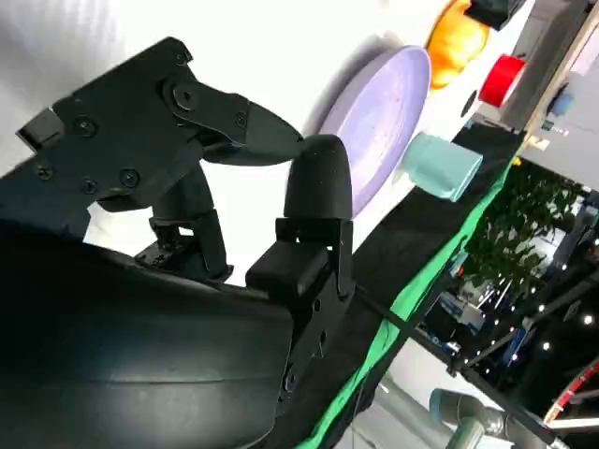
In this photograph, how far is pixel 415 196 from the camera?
1029 millimetres

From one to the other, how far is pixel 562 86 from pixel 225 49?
227.0 cm

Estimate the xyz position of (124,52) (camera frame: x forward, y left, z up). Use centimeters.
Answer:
(14.9, 7.1, 7.2)

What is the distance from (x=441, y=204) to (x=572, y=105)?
58.85 inches

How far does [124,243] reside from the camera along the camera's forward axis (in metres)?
0.208

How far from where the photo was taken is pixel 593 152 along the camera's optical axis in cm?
204.7

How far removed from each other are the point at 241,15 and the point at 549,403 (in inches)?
229.34

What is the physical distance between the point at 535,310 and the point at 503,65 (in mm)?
4873

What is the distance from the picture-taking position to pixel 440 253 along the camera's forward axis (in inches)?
38.18

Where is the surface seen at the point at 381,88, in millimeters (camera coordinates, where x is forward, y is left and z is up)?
(343, -77, 132)

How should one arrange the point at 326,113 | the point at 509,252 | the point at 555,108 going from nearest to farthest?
the point at 326,113, the point at 555,108, the point at 509,252

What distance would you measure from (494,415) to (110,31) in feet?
5.568

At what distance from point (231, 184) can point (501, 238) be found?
4.319m

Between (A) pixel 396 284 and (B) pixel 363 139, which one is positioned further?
(A) pixel 396 284

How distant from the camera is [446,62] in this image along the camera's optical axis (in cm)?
38.3

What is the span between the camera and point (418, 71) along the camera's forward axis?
0.357 m

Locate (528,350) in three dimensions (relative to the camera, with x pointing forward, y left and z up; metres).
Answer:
(4.703, -2.964, -1.585)

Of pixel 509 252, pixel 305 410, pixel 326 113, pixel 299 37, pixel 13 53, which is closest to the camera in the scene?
pixel 13 53

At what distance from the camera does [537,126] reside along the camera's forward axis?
2.034 m

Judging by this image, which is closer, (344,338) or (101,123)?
(101,123)

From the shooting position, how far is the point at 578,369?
4.392 meters

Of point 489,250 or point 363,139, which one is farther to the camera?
point 489,250

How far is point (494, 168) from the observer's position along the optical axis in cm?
102.7
